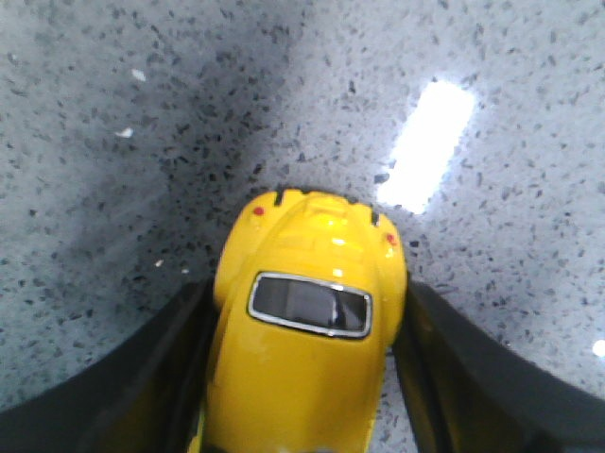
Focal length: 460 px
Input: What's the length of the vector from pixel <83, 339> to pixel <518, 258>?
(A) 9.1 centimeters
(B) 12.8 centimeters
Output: (B)
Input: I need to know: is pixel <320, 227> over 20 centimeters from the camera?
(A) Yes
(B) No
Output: (B)
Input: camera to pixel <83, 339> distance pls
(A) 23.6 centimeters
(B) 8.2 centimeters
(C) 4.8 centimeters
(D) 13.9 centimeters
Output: (D)
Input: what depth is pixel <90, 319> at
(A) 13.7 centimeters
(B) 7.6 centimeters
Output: (A)
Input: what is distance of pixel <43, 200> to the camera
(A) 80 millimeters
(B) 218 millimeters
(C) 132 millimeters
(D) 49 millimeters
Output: (C)
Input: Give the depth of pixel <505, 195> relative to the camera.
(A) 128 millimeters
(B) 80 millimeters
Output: (A)
